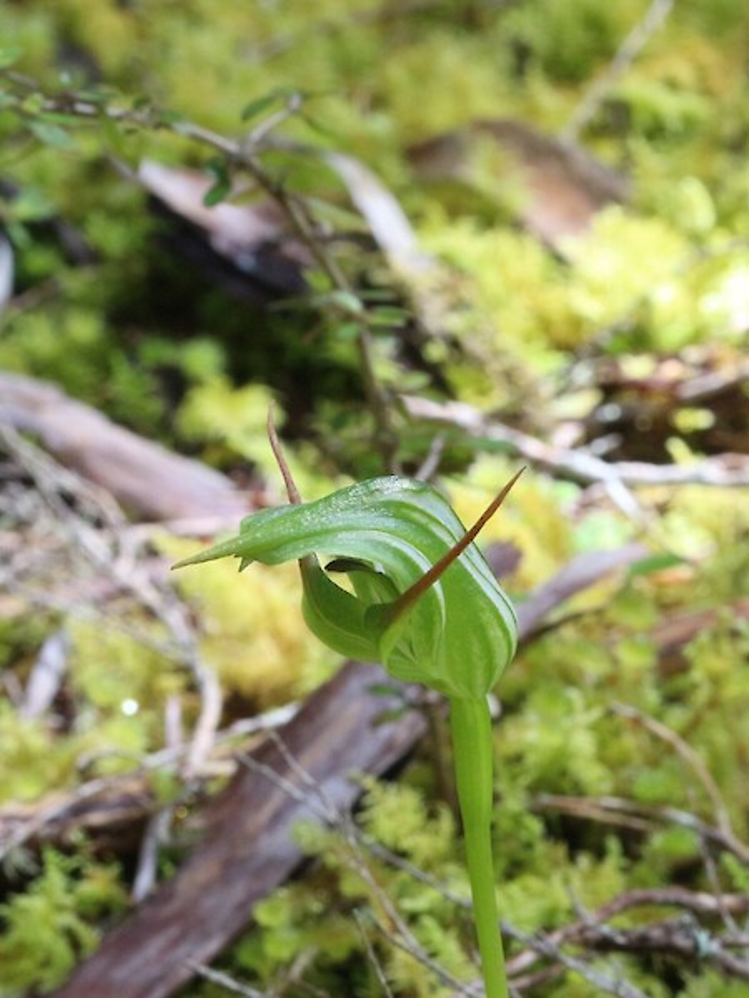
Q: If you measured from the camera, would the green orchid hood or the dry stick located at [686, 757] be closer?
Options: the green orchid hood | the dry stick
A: the green orchid hood
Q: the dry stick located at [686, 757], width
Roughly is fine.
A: 2 mm.
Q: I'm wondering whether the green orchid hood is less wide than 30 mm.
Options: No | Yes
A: Yes
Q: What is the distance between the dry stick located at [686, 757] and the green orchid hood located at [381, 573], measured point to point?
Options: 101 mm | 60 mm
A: 101 mm
